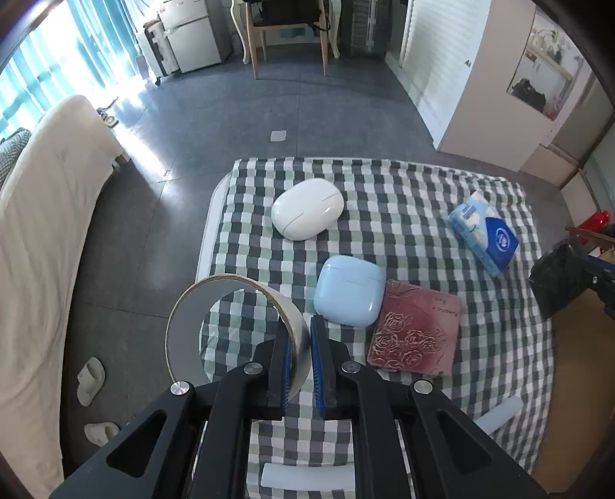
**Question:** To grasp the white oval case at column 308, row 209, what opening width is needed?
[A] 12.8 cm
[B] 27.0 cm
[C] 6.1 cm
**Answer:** [C] 6.1 cm

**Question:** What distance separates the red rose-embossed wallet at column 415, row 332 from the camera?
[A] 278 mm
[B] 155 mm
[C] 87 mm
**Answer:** [B] 155 mm

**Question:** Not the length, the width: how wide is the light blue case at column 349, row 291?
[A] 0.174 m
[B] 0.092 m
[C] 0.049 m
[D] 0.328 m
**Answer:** [C] 0.049 m

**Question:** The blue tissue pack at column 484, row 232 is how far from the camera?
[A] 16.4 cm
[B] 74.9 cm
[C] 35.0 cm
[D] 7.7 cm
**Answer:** [A] 16.4 cm

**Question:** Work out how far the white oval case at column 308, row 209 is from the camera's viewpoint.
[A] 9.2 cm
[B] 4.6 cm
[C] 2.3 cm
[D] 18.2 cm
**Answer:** [D] 18.2 cm

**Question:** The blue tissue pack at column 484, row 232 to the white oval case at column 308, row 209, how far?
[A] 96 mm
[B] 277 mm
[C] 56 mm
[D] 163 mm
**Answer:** [D] 163 mm

